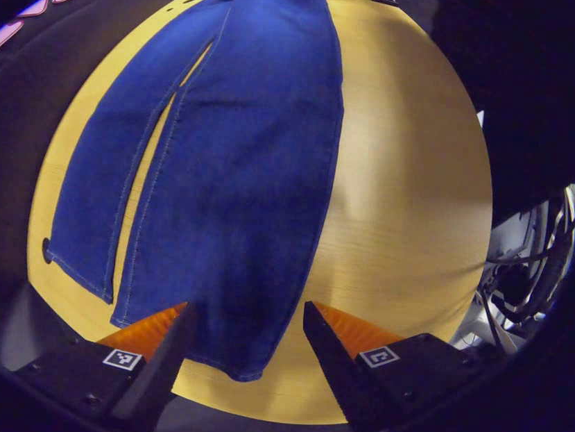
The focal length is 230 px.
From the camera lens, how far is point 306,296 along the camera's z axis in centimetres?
15.8

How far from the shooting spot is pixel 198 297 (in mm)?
153

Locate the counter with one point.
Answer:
[405, 181]

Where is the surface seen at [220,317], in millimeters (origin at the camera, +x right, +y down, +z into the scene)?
(-49, 91, 152)

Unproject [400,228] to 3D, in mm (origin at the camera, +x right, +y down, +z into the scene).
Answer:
(90, 11, 159)

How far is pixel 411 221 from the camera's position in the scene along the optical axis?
0.159 metres

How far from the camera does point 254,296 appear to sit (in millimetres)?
155

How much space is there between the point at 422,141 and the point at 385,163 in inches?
2.00

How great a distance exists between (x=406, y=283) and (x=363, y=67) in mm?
230

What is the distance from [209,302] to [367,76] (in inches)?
10.75

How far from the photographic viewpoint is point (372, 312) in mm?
154

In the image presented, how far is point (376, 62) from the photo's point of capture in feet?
0.562

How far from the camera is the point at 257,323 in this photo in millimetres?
153

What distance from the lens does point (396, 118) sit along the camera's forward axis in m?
0.166

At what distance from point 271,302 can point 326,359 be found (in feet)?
0.239
